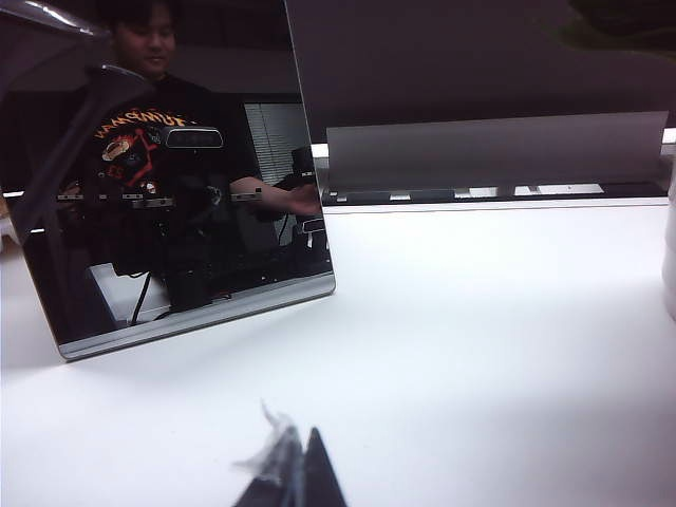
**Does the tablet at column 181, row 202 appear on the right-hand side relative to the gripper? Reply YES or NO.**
NO

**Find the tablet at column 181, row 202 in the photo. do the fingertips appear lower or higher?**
In the photo, the fingertips appear lower than the tablet at column 181, row 202.

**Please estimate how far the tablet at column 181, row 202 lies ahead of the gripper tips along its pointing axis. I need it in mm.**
229 mm ahead.

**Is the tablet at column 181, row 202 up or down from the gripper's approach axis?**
The gripper should go down.

